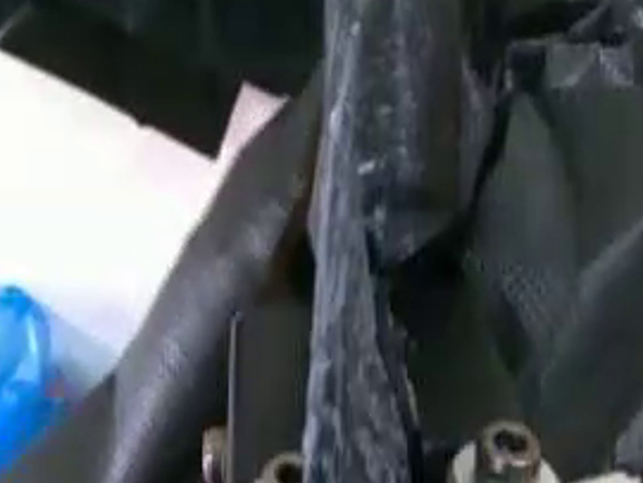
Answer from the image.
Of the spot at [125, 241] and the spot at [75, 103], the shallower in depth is the spot at [75, 103].
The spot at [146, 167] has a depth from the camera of 67.0 cm.
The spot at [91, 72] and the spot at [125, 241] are 30.7 cm apart.
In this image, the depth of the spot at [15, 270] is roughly 74.9 cm.
